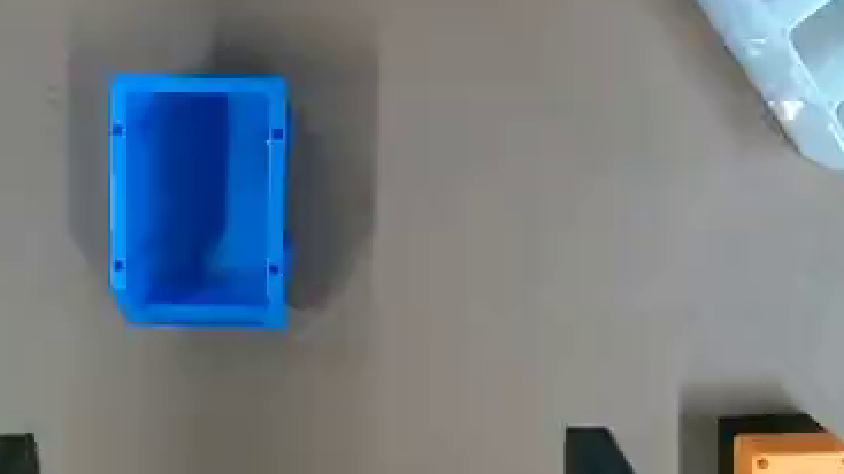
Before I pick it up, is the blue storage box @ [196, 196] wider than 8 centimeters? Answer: yes
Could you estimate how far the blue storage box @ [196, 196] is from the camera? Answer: 26 inches
